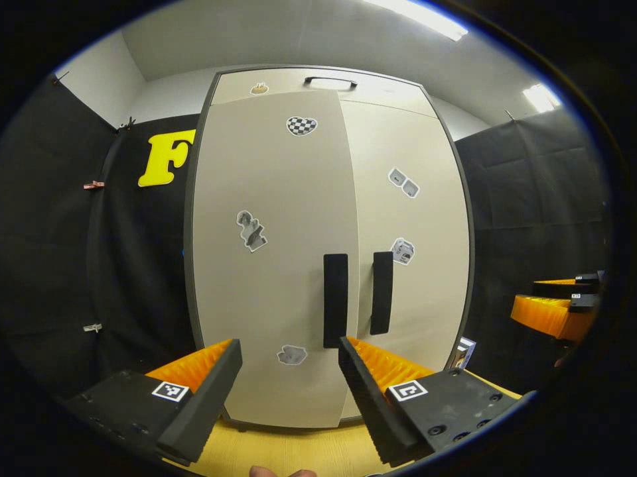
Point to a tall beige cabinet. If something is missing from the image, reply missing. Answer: [277, 218]
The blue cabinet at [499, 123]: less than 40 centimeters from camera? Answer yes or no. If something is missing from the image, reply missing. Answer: missing
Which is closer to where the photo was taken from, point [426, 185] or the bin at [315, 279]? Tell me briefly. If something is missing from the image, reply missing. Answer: missing
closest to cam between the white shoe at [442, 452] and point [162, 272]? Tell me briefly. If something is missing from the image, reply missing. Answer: missing
